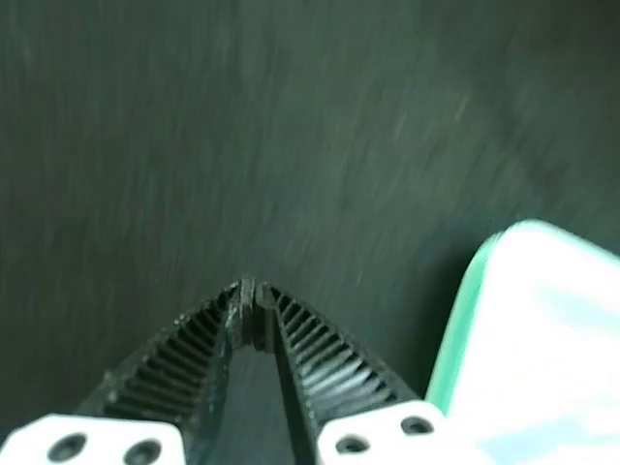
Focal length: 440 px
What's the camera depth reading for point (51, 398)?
21.3cm

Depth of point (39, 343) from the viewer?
21.5cm

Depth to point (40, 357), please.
21.4cm

